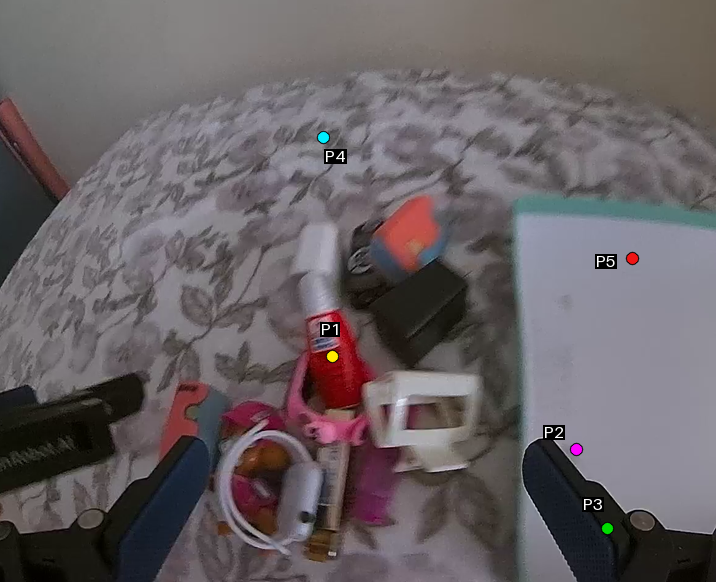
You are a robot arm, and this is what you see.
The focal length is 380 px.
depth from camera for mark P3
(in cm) about 5.4 cm
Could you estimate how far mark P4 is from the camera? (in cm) about 39.6 cm
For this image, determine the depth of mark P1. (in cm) about 19.7 cm
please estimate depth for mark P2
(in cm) about 15.9 cm
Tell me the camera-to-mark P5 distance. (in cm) about 21.4 cm
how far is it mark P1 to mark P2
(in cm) about 14.0 cm
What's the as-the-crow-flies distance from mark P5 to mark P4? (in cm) about 32.7 cm
